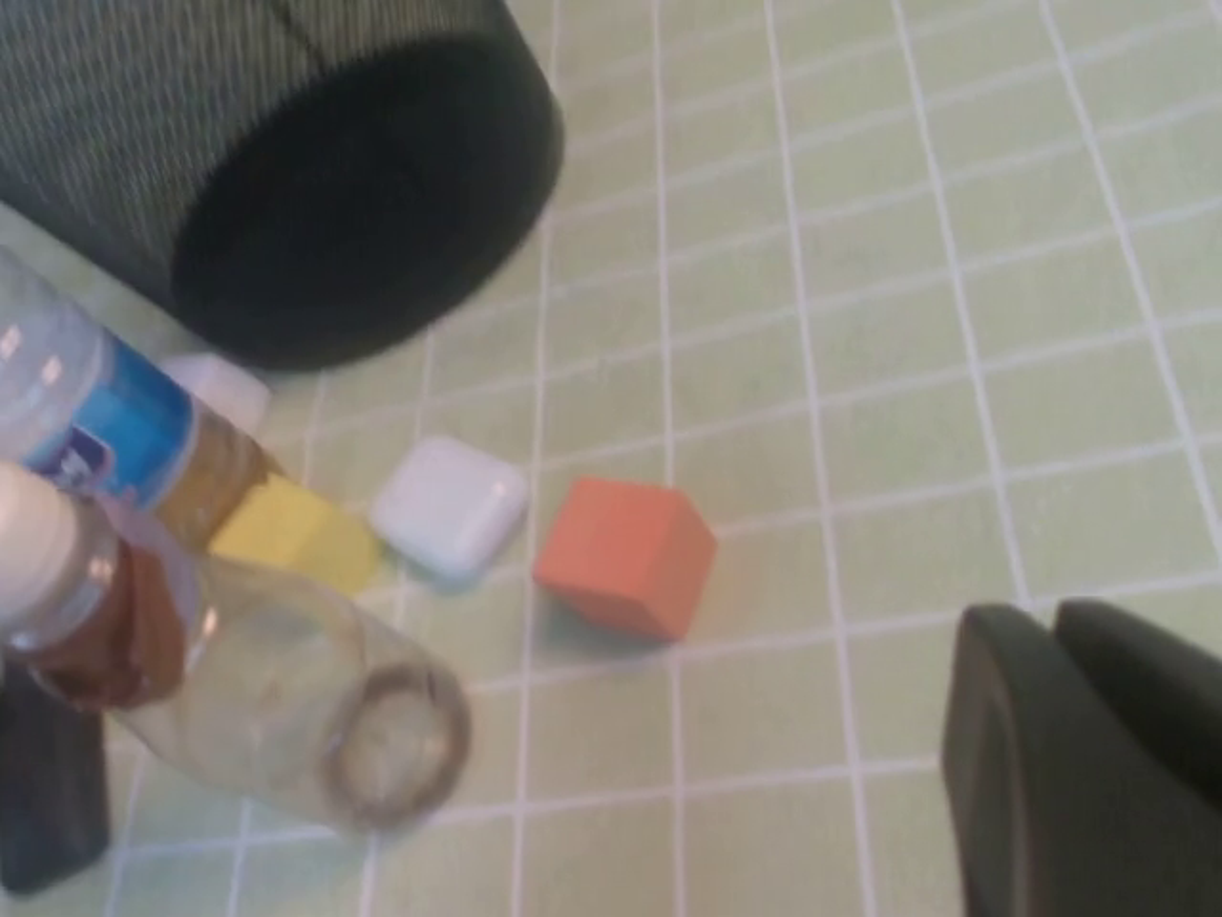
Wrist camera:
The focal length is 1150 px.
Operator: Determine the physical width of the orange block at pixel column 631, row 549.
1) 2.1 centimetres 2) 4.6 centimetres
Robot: 2) 4.6 centimetres
